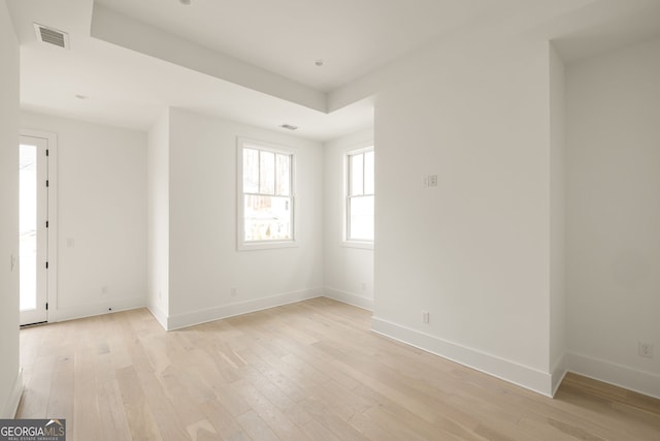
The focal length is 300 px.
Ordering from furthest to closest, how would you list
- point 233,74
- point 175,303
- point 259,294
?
1. point 259,294
2. point 175,303
3. point 233,74

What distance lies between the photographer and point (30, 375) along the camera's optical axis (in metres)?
2.62

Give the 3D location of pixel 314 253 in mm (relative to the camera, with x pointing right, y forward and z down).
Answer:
(-286, 5418, 591)

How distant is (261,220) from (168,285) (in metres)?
1.62

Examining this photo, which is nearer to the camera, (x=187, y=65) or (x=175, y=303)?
(x=187, y=65)

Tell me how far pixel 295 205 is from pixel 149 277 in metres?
2.56

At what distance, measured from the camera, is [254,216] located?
4.76m

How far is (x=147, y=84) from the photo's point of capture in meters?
3.17

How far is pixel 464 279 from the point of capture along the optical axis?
2.87 meters

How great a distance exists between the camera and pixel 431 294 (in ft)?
10.3

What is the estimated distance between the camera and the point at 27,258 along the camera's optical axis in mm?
3900

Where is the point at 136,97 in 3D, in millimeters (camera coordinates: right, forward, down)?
(-2235, 3494, -1418)

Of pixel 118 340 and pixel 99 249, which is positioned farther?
pixel 99 249

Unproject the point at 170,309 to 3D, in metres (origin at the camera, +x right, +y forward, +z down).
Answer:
(-1.98, 3.76, 1.10)

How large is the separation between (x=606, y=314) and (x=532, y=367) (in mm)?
838

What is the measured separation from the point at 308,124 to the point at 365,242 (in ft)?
6.59

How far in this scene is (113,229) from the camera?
4566 millimetres

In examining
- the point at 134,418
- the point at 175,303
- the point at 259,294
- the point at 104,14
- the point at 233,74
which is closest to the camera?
the point at 134,418

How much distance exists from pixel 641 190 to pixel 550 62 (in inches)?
49.6

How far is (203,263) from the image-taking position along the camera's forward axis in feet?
13.4

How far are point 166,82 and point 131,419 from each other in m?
3.01

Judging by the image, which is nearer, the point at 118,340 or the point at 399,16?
the point at 399,16

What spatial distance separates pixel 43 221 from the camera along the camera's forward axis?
403 cm
